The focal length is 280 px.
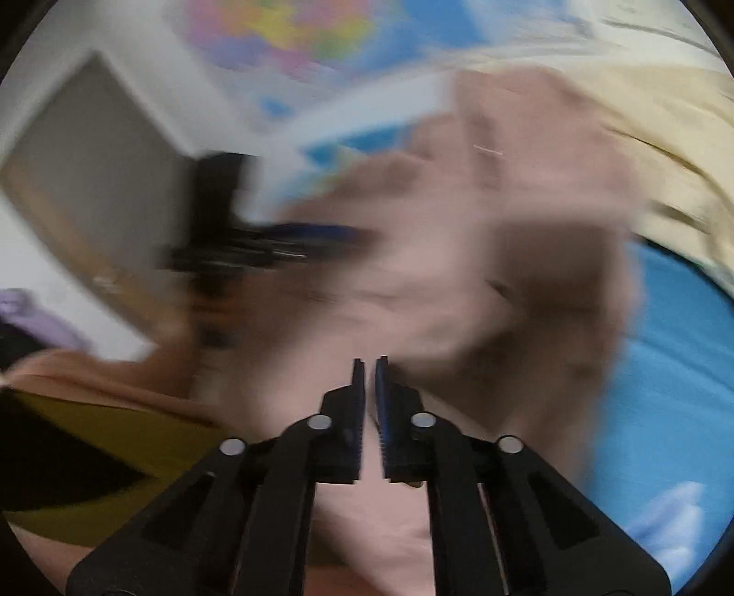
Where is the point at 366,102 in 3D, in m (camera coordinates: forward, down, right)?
(0.460, -0.375, 0.001)

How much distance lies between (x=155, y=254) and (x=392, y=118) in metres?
1.41

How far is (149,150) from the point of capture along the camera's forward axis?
1.01 metres

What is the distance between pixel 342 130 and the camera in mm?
570

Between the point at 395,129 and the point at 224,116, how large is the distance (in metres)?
0.66

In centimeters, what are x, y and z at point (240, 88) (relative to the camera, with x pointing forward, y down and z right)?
(56.8, -57.2, -34.8)

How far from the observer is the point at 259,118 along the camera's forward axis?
671mm

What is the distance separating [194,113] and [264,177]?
1.411ft

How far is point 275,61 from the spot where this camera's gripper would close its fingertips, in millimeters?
666

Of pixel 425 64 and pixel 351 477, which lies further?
pixel 425 64

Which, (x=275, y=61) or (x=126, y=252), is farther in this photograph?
(x=126, y=252)

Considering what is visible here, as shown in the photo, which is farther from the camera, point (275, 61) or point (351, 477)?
point (275, 61)

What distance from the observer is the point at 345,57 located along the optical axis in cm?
37.5

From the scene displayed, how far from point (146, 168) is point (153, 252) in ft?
1.51

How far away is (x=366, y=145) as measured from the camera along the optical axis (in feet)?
1.86

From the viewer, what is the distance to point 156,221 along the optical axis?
116.4cm

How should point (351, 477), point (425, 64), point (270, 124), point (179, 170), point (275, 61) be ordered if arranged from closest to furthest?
1. point (351, 477)
2. point (425, 64)
3. point (275, 61)
4. point (270, 124)
5. point (179, 170)

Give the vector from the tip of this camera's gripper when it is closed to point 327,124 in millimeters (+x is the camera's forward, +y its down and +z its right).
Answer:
(444, -438, -93)

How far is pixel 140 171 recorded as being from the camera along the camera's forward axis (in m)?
1.02

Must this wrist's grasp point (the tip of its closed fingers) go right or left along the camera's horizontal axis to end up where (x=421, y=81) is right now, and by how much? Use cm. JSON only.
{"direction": "right", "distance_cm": 8.9}

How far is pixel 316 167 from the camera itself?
76.5cm

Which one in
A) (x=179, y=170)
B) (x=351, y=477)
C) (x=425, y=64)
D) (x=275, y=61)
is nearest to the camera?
(x=351, y=477)

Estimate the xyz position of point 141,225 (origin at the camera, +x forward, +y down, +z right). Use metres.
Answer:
(1.110, -0.364, -1.189)

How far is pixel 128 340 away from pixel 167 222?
0.70 metres

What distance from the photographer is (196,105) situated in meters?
0.73

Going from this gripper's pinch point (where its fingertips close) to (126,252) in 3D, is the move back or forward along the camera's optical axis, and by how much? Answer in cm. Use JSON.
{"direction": "forward", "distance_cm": 95.2}

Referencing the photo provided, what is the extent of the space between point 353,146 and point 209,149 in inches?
34.98
